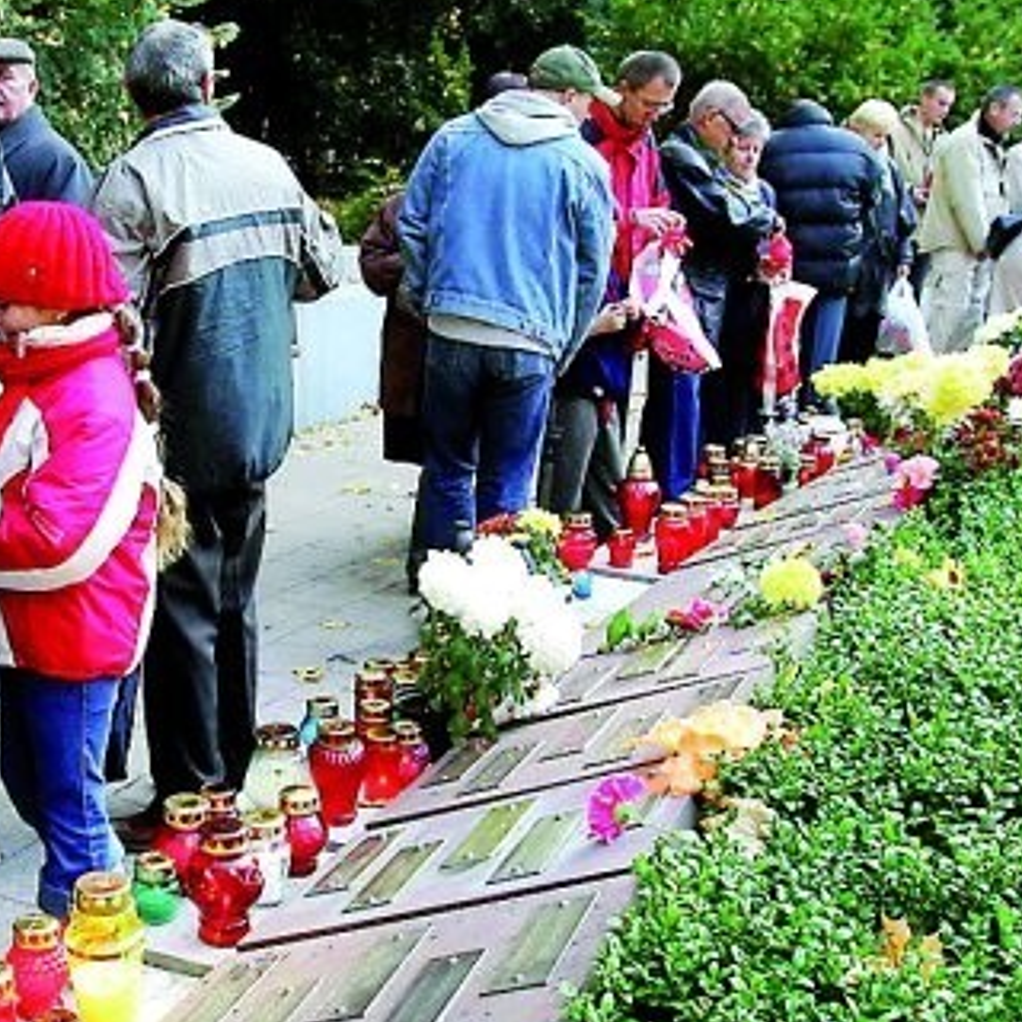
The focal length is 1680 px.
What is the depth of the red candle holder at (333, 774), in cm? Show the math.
Endpoints: (331, 719), (345, 827)
Real size ≈ 20.6 cm
Size in pixels = √((345 − 331)² + (827 − 719)²) = 109 px
Distance from the camera = focal length × real size ÷ size in pixels = 1680 × 20.6 ÷ 109 = 317.5 cm
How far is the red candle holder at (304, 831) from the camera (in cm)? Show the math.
Endpoints: (297, 785), (309, 875)
Real size ≈ 16.0 cm
Size in pixels = √((309 − 297)² + (875 − 785)²) = 91 px
Distance from the camera = focal length × real size ÷ size in pixels = 1680 × 16.0 ÷ 91 = 295.4 cm
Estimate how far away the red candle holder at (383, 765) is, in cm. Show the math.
Endpoints: (384, 722), (382, 807)
Real size ≈ 16.5 cm
Size in pixels = √((384 − 382)² + (807 − 722)²) = 85 px
Distance from the camera = focal length × real size ÷ size in pixels = 1680 × 16.5 ÷ 85 = 326.1 cm
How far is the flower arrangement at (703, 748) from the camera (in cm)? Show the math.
Endpoints: (642, 774), (782, 719)
Real size ≈ 23.6 cm
Size in pixels = √((782 − 642)² + (774 − 719)²) = 150 px
Distance from the camera = focal length × real size ÷ size in pixels = 1680 × 23.6 ÷ 150 = 264.3 cm
